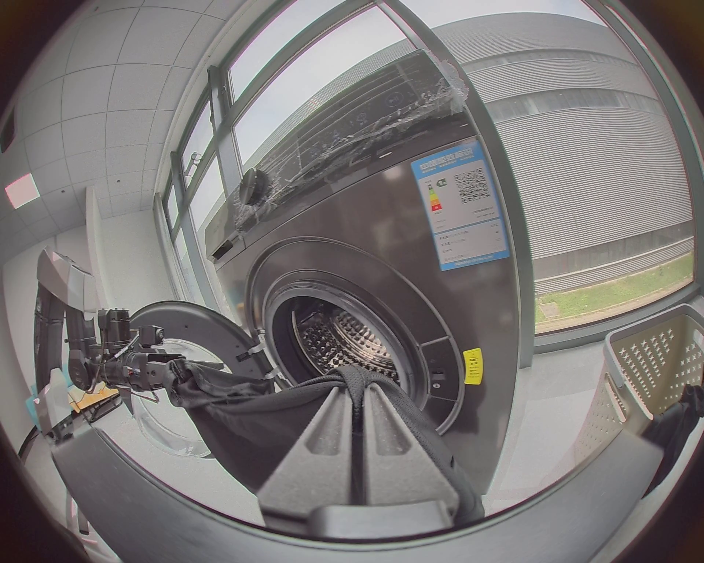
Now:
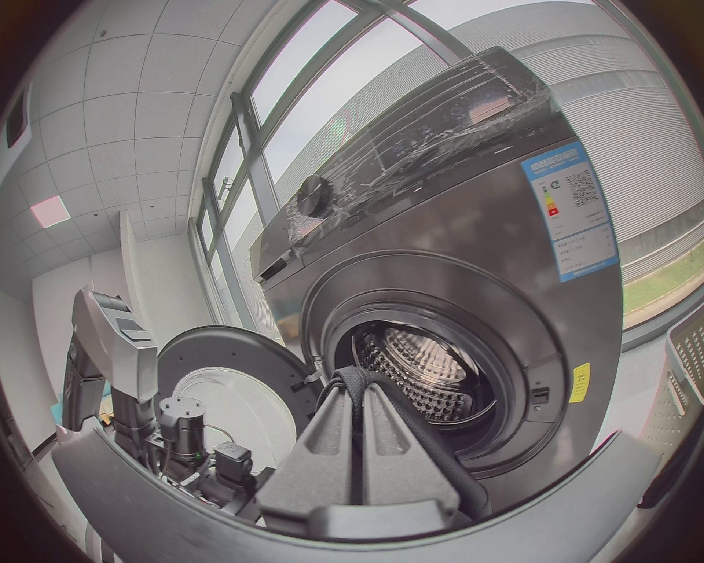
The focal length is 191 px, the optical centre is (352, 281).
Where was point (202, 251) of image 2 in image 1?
[166, 229]
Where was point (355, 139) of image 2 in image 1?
[286, 139]
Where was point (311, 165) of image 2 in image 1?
hidden
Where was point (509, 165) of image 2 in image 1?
[400, 165]
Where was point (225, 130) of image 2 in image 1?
[198, 104]
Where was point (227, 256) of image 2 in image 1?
[192, 235]
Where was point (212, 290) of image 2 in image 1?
[176, 269]
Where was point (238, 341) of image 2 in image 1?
[191, 315]
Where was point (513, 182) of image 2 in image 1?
[402, 180]
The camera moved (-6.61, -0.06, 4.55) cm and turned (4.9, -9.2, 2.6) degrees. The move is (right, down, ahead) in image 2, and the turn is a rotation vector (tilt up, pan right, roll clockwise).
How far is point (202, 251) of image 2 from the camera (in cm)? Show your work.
Match in image 1: (166, 229)
Lens distortion: too large to triangulate
Estimated depth ≈ 316.2 cm
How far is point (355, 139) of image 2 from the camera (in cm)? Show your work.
Match in image 1: (286, 139)
Lens distortion: too large to triangulate
Estimated depth ≈ 20.3 cm
